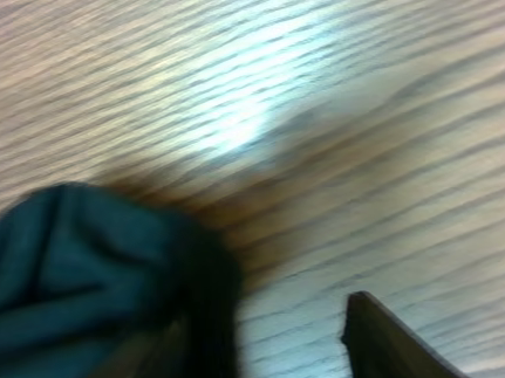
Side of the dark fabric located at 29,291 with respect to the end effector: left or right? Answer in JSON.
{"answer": "left"}

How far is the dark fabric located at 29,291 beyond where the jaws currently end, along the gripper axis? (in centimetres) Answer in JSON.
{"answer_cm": 3.7}

